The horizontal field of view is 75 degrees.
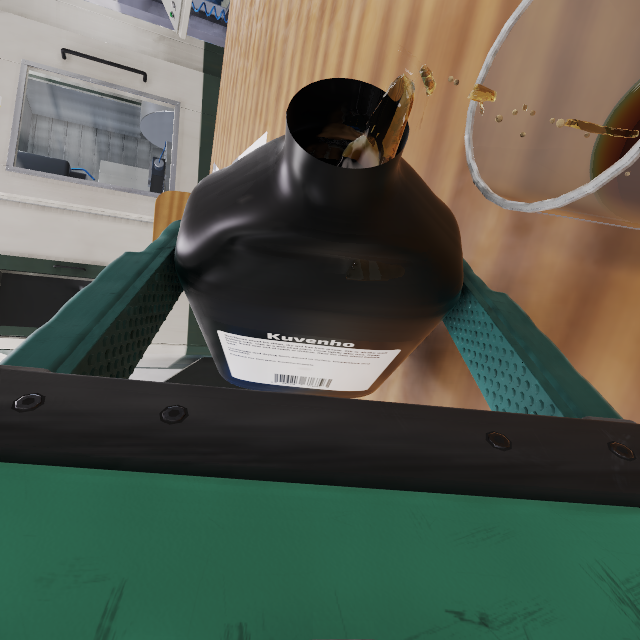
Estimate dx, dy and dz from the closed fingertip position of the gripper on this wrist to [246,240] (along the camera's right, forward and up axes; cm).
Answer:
(-2.3, -7.0, -0.4)

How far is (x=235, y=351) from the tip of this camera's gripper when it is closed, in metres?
0.064

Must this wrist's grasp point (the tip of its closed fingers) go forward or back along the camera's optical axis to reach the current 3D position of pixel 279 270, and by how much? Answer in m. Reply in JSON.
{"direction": "back", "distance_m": 0.062}

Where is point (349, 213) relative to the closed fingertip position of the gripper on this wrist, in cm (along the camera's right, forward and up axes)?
(1.0, -8.5, 0.1)

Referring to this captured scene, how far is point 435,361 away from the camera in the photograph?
0.278 m

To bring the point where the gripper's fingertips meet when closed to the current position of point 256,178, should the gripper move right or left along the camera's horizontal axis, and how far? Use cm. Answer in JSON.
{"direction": "left", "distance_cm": 1.9}

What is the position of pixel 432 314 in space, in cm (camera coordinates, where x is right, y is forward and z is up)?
(4.4, 16.3, 0.2)

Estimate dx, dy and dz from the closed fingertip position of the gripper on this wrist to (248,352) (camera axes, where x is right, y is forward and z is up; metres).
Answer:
(-0.035, 0.006, -0.047)

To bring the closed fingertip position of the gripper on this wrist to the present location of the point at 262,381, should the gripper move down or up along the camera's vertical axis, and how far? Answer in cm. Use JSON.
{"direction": "down", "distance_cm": 6.9}

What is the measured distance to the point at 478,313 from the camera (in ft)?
0.508

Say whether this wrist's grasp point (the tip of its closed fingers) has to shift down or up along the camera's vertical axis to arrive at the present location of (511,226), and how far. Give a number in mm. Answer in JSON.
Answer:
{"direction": "up", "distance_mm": 21}

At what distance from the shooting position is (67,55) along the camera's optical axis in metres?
2.343

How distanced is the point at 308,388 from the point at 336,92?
0.183 metres

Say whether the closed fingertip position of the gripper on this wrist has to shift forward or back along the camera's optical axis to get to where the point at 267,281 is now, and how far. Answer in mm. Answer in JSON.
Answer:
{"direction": "back", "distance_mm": 58}

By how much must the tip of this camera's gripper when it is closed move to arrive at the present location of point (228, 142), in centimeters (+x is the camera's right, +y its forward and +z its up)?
(-23.2, 84.6, 42.1)

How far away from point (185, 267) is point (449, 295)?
99 millimetres

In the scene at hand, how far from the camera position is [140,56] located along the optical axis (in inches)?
99.17

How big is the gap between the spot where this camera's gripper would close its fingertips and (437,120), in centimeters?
16.6

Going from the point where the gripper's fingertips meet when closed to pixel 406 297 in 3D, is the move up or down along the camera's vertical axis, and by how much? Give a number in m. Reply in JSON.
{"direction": "down", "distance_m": 0.022}

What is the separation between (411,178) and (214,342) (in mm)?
126
